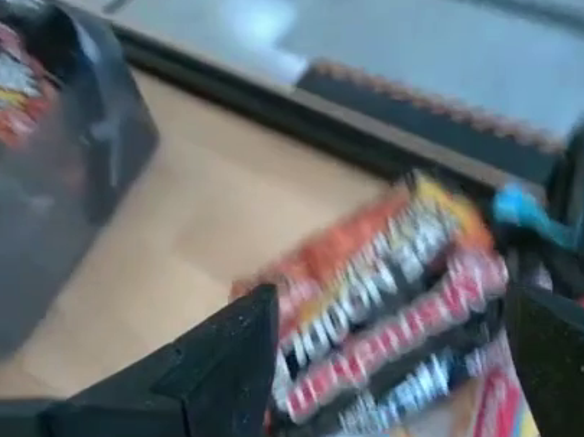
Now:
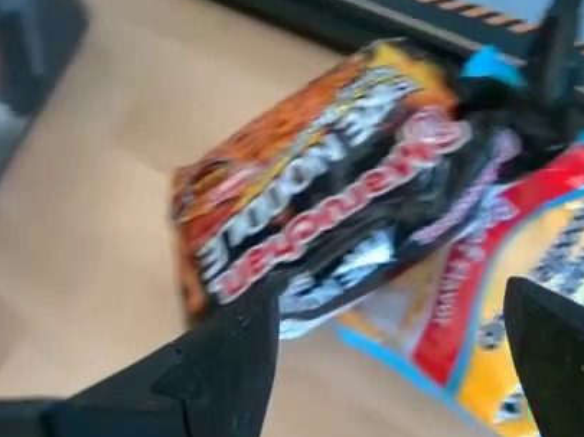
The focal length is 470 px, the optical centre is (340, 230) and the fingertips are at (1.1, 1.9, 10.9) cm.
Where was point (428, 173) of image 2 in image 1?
[475, 307]
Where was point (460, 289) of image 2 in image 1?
[501, 412]
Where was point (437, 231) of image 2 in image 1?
[481, 357]
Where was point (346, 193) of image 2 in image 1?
[401, 320]
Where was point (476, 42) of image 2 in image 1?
[504, 169]
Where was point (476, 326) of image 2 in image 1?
out of view
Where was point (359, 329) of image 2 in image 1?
out of view
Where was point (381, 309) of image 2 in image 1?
[430, 428]
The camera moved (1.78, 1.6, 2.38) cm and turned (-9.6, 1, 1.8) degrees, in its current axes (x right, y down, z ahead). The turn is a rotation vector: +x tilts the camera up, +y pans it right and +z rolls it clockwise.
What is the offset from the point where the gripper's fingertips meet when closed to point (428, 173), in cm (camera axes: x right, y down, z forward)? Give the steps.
In image 1: (475, 307)
Lens distortion: small
Without the rotation = (475, 307) rotated by (9.6, -1, -1.8) degrees = (466, 223)
Disparity in y = 223 − 173 = 50 px
Pixels from centre = 223 − 230 = -7 px
Depth = (focal length × move down − pixels from centre × move ahead) / disparity = (470 × 1.6 − (-7) × 2.38) / 50 = (752 − (-16.66)) / 50 = 768.66 / 50 = 15.4 cm
Right of the camera = (x − centre x) × depth / focal length = (428 − 340) × 15.4 / 470 = 2.9 cm
Down from the camera = (y − centre y) × depth / focal length = (173 − 230) × 15.4 / 470 = -1.9 cm
From the fingertips = (right, down, depth) − fingertips = (2.9, -1.9, 15.4) − (1.1, 1.9, 10.9) = (1.8, -3.8, 4.5) cm
Between the fingers? no
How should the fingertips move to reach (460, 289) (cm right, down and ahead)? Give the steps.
In image 1: (501, 412)
Lens distortion: small
Without the rotation = (501, 412) rotated by (9.6, -1, -1.8) degrees = (489, 321)
Disparity in y = 321 − 289 = 32 px
Pixels from centre = 321 − 230 = 91 px
Depth = (focal length × move down − pixels from centre × move ahead) / disparity = (470 × 1.6 − 91 × 2.38) / 32 = (752 − 216.58) / 32 = 535.42 / 32 = 16.7 cm
Right of the camera = (x − centre x) × depth / focal length = (460 − 340) × 16.7 / 470 = 4.3 cm
Down from the camera = (y − centre y) × depth / focal length = (289 − 230) × 16.7 / 470 = 2.1 cm
From the fingertips = (right, down, depth) − fingertips = (4.3, 2.1, 16.7) − (1.1, 1.9, 10.9) = (3.2, 0.2, 5.8) cm
Between the fingers? no
